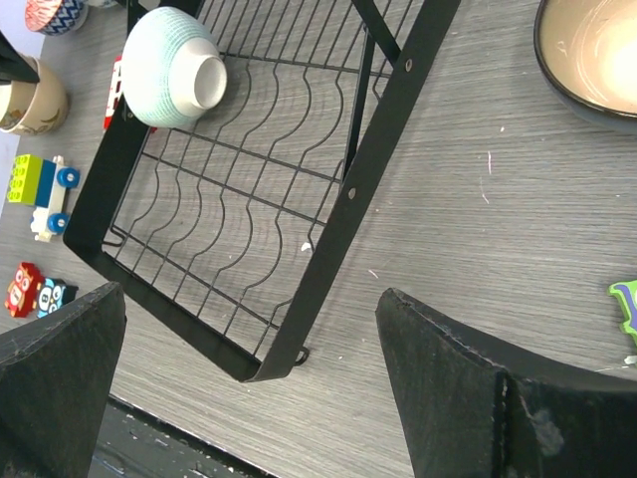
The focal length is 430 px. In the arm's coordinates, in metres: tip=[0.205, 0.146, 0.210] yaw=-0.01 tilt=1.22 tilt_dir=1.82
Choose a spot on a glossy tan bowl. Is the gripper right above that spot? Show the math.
Glossy tan bowl: pixel (610, 42)
Going straight down, the gripper lands at: (413, 328)
Gap right in the picture ≈ 0.138 m
Gap up in the picture ≈ 0.160 m
Picture right, in the arm's axes = (cos(yaw), sin(yaw)) = (cos(-0.01), sin(-0.01)) = (1.000, -0.010)
Picture up, in the arm's axes = (-sin(yaw), cos(yaw)) = (0.010, 1.000)
Move = gap right × picture right + gap up × picture up = 0.138 × (1.000, -0.010) + 0.160 × (0.010, 1.000) = (0.140, 0.159) m
New position = tip + move = (0.205, 0.146) + (0.140, 0.159) = (0.345, 0.305) m
Distance to move = √(0.140² + 0.159²) = 0.212 m
Lined up (within 0.02 m)? 0.212 ≥ 0.02, so no
